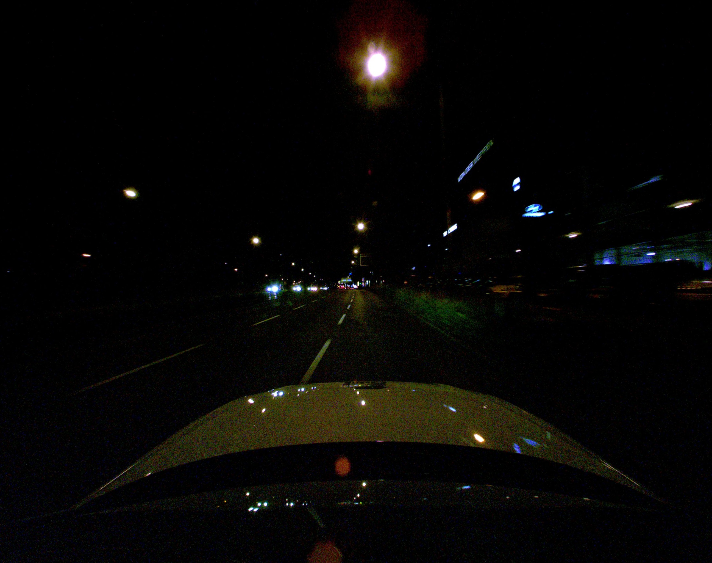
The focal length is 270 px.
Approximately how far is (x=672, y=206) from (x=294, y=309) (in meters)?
21.6

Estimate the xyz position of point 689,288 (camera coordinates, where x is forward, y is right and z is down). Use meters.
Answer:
(7.11, 8.77, 0.23)

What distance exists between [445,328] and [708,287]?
655 cm

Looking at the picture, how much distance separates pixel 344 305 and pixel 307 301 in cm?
416

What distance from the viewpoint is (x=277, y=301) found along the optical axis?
21.9 meters

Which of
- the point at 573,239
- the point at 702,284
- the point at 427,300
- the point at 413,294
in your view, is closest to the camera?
the point at 702,284

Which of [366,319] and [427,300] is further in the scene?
[427,300]

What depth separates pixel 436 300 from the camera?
10.9m

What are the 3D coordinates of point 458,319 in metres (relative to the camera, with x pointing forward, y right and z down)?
(7.89, 2.88, 1.15)

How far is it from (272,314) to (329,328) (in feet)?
17.7

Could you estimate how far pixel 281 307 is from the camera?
1668 cm

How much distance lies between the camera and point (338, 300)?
22224 mm

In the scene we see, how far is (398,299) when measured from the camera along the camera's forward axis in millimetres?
19783

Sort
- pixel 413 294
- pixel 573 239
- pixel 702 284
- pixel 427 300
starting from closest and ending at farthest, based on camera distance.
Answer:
pixel 702 284 < pixel 427 300 < pixel 413 294 < pixel 573 239

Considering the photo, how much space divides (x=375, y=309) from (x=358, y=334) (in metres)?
7.47

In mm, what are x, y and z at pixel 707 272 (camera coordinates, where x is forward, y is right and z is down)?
(7734, 10050, -209)

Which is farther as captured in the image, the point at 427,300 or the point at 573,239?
the point at 573,239

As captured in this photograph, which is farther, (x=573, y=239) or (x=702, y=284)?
(x=573, y=239)

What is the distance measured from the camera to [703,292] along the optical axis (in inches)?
270

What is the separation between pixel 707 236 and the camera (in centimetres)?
2334

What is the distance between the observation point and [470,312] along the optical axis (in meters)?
7.97

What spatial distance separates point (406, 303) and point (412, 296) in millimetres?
947

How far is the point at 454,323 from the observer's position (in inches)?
306
